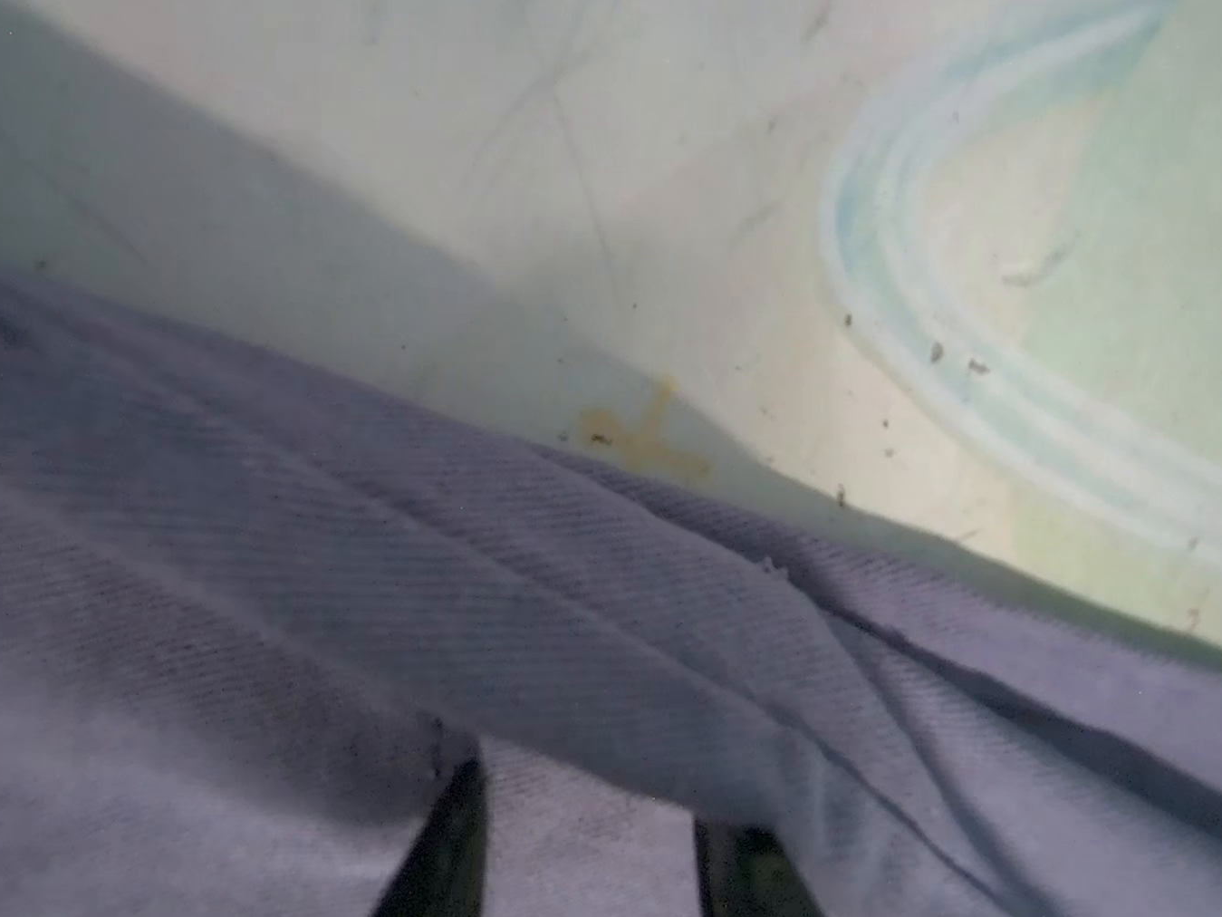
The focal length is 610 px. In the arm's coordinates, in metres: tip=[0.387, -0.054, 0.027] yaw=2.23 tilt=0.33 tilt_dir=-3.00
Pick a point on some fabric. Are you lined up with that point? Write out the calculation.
Fabric: at (125, 652)
Spot straight below the gripper: (586, 777)
Offset right in the image ~ -0.062 m
Offset up in the image ~ 0.024 m
Image right, in the arm's axes = (cos(yaw), sin(yaw)) = (cos(2.23), sin(2.23)) = (-0.612, 0.790)
Image up, in the arm's axes = (-sin(yaw), cos(yaw)) = (-0.790, -0.612)
Move = offset right * image right + offset up * image up = -0.062 * (-0.612, 0.790) + 0.024 * (-0.790, -0.612) = (0.019, -0.064) m
Goal = tip + move = (0.387, -0.054) + (0.019, -0.064) = (0.406, -0.118) m
Length of the move = sqrt(0.019**2 + (-0.064)**2) = 0.067 m
Lined up (within 0.02 m)? 0.067 >= 0.02, so no
